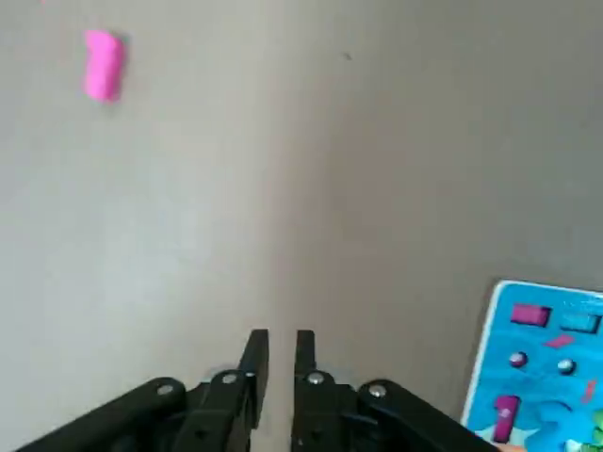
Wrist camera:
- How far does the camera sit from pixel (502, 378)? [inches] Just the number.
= 9.6
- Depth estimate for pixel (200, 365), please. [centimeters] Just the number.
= 26.0
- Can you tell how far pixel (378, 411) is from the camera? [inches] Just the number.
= 3.8
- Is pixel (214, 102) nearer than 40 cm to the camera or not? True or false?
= True
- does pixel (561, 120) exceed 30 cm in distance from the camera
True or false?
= False
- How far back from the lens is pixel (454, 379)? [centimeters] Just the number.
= 25.3
